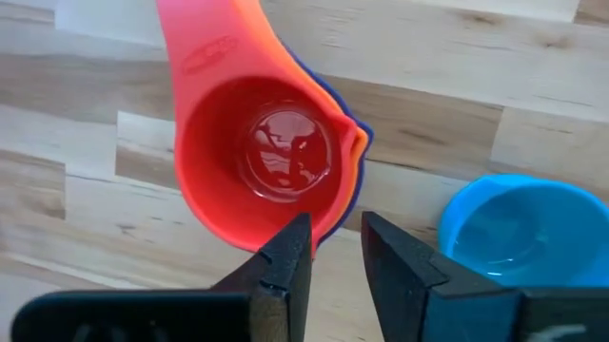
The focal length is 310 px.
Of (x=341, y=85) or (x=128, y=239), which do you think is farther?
(x=128, y=239)

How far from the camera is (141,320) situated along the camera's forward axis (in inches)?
1.38

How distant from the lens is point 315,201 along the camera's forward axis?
0.158 metres

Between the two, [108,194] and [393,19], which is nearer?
[393,19]

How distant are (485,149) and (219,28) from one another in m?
0.148

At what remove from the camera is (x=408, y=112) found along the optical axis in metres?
0.172

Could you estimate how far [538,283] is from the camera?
6.15 inches

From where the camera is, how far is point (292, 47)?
0.176 metres

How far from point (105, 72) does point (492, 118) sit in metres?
0.236

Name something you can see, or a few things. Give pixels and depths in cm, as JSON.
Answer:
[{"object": "red cup", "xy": [276, 156], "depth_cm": 17.5}]

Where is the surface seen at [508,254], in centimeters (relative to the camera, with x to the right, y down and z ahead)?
(11.3, 4.7, 17.5)

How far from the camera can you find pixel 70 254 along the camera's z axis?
0.231m

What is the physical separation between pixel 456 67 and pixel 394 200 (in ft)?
0.263

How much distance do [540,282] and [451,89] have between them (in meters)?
0.109

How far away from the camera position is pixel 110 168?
21.1cm

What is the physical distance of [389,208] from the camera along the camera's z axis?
184 mm

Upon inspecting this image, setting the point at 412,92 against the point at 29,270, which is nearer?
the point at 412,92

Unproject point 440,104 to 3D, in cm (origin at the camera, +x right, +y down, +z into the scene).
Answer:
(7.1, -3.7, 16.9)
